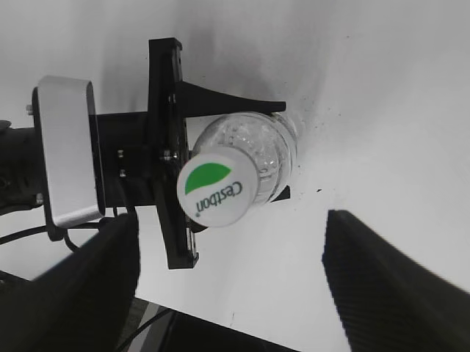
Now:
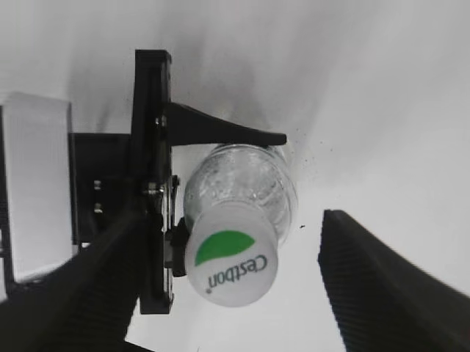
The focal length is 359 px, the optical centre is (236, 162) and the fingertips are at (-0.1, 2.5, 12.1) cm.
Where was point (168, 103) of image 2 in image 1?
[178, 82]
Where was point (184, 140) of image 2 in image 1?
[192, 112]
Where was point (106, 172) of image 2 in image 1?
[127, 142]
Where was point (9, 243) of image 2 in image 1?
[47, 193]
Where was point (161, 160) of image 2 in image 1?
[176, 132]
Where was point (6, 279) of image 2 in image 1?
[47, 223]
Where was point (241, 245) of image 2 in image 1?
[220, 174]
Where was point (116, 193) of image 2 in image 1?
[136, 159]
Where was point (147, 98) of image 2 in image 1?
[160, 80]
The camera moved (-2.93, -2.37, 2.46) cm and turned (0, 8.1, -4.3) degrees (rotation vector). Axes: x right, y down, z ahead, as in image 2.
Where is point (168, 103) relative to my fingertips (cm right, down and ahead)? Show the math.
In image 1: (178, 82)
Lens distortion: small
With the camera's turn undone = (178, 82) rotated by (0, -8.1, 4.3) degrees = (131, 73)
Disparity in x = 131 − 168 = -37 px
Pixels from centre = 131 − 236 = -105 px
Depth = (focal length × move right − pixels from centre × move ahead) / disparity = (359 × (-2.93) − (-105) × 2.46) / (-37) = (-1051.87 − (-258.3)) / (-37) = -793.57 / (-37) = 21.4 cm
Right of the camera = (x − centre x) × depth / focal length = (168 − 236) × 21.4 / 359 = -4.1 cm
Down from the camera = (y − centre y) × depth / focal length = (103 − 162) × 21.4 / 359 = -3.5 cm
Offset = (right, down, depth) − fingertips = (-4.1, -3.5, 21.4) − (-0.1, 2.5, 12.1) = (-4.0, -6.0, 9.3) cm
Between the fingers? no
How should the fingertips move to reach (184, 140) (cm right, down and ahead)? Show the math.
In image 1: (192, 112)
Lens distortion: small
With the camera's turn undone = (192, 112) rotated by (0, -8.1, 4.3) degrees = (143, 105)
Disparity in x = 143 − 184 = -41 px
Pixels from centre = 143 − 236 = -93 px
Depth = (focal length × move right − pixels from centre × move ahead) / disparity = (359 × (-2.93) − (-93) × 2.46) / (-41) = (-1051.87 − (-228.78)) / (-41) = -823.09 / (-41) = 20.1 cm
Right of the camera = (x − centre x) × depth / focal length = (184 − 236) × 20.1 / 359 = -2.9 cm
Down from the camera = (y − centre y) × depth / focal length = (140 − 162) × 20.1 / 359 = -1.2 cm
Offset = (right, down, depth) − fingertips = (-2.9, -1.2, 20.1) − (-0.1, 2.5, 12.1) = (-2.8, -3.7, 8.0) cm
Between the fingers? no
